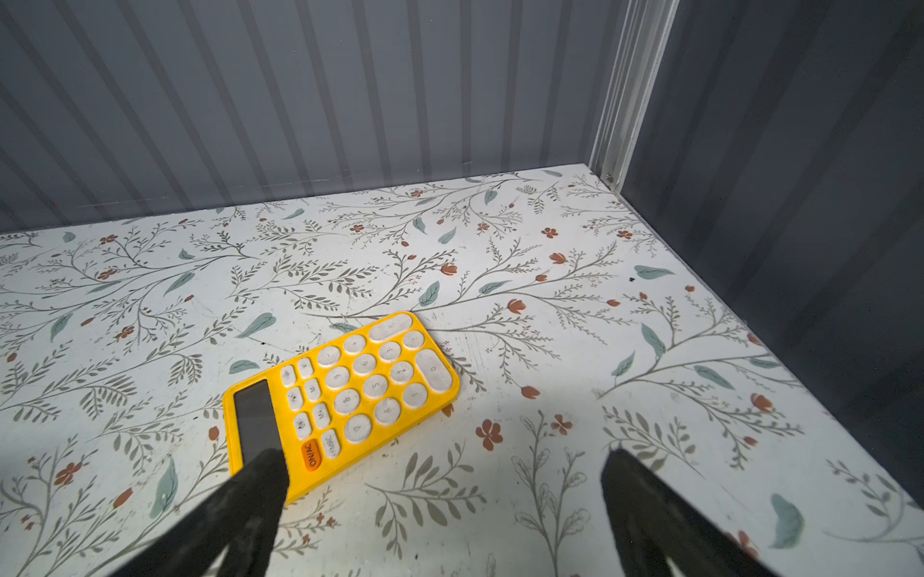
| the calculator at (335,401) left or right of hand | left |
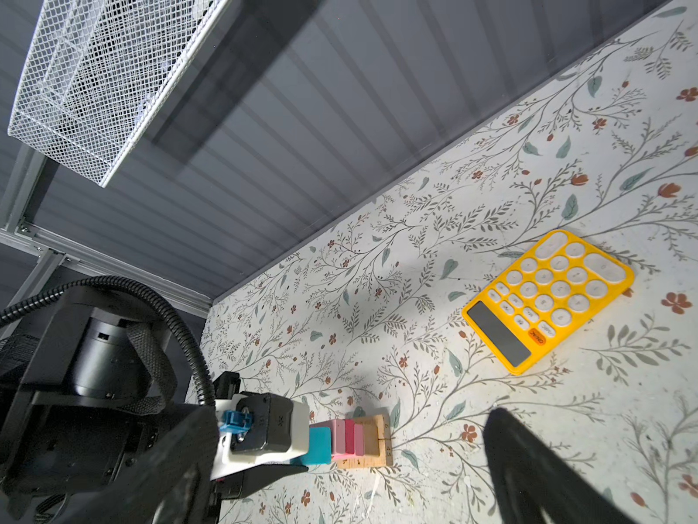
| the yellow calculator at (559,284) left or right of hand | right |
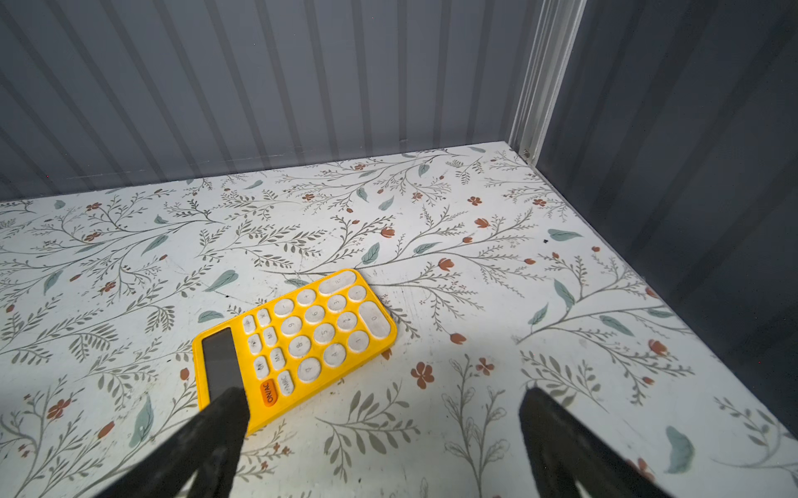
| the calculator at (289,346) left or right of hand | left |
